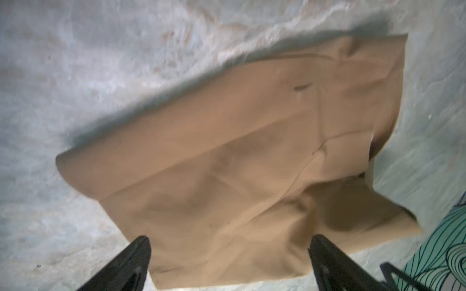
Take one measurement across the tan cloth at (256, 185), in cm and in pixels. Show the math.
Physical size ≈ 31.6 cm
Opposite edges: (222, 72), (284, 278)
Apparent size = √((284 - 222)² + (278 - 72)²) = 215 px
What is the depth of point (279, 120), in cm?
20.8
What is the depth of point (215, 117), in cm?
18.6
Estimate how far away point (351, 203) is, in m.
0.24
